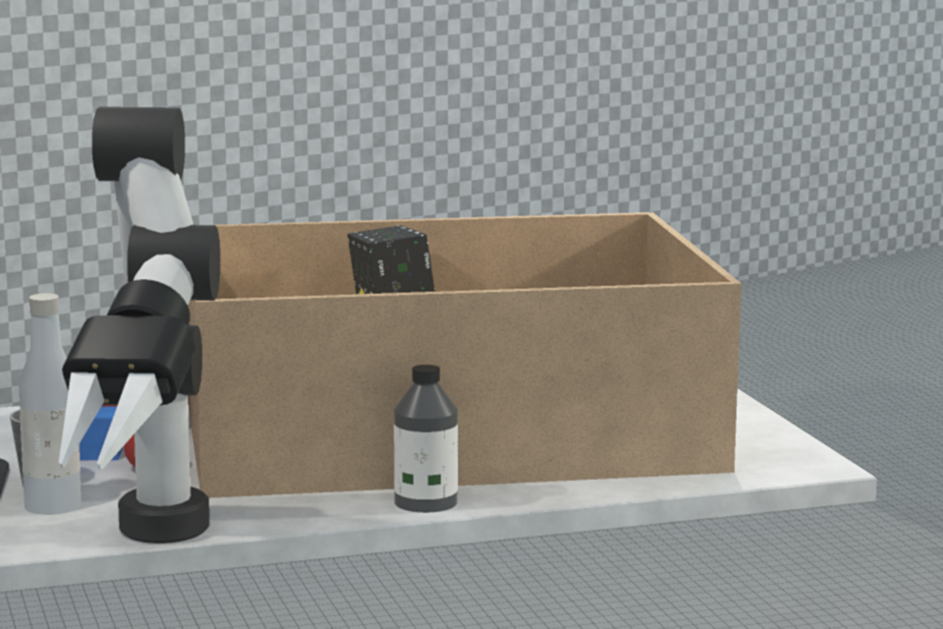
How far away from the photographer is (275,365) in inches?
91.79

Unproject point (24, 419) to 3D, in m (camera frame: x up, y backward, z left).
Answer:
(-0.110, -2.284, 0.472)

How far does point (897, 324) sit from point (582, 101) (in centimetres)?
111.1

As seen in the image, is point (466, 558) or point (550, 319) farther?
point (466, 558)

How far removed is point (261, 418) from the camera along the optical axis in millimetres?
2343

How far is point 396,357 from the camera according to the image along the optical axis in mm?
2352

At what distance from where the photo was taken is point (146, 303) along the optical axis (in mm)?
1956

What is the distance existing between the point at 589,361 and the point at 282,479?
0.362 metres

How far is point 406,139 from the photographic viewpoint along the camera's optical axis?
590.5 cm

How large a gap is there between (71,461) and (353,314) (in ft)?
1.107

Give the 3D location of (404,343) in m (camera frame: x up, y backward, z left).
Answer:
(-0.031, -2.350, 0.073)

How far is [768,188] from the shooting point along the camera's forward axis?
675.1cm

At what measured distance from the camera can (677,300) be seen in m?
2.389

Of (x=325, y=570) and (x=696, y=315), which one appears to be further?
(x=325, y=570)

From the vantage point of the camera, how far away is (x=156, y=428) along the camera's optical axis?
7.228 ft

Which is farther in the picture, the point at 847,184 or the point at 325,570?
the point at 847,184

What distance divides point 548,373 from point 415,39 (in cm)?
357.2
